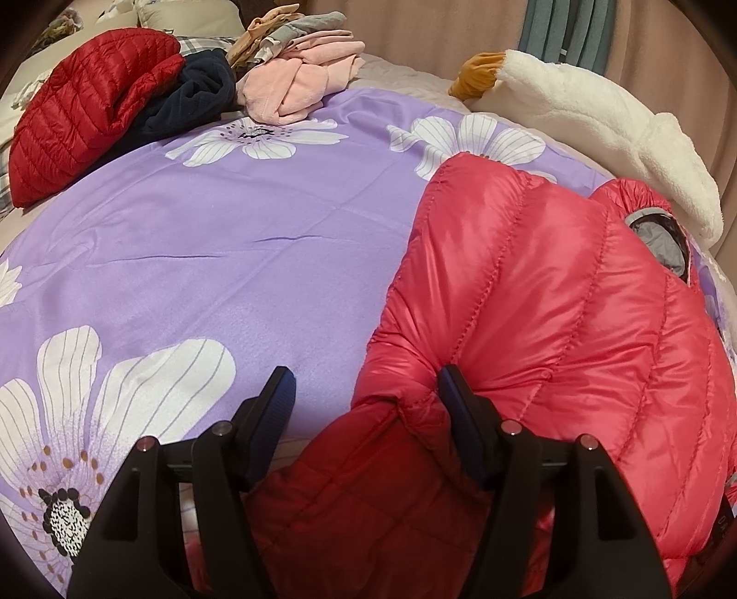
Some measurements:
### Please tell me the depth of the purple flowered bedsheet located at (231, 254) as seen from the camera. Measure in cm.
15.8 cm.

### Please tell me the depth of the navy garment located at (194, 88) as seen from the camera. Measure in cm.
25.1 cm.

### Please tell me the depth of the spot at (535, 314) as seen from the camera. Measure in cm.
9.6 cm.

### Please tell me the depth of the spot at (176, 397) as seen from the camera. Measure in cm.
9.4 cm.

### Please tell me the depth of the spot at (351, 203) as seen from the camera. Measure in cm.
21.2 cm.

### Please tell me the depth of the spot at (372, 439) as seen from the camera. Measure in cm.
9.3 cm.

